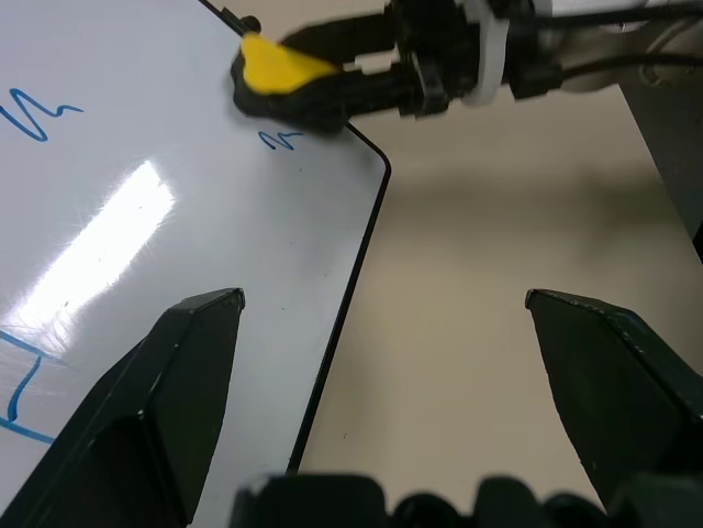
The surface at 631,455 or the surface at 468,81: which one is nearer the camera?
surface at 631,455
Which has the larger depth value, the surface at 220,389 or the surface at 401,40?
surface at 401,40
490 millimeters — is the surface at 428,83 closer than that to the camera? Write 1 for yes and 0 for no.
1
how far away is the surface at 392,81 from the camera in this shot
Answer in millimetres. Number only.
218
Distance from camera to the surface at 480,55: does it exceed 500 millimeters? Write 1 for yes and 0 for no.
0
